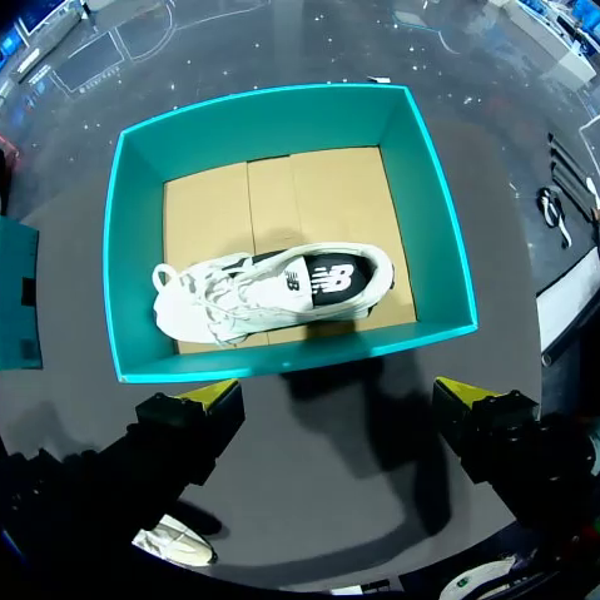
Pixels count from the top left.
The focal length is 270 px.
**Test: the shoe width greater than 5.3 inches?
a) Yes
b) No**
b)

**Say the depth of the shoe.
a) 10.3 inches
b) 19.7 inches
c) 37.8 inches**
a)

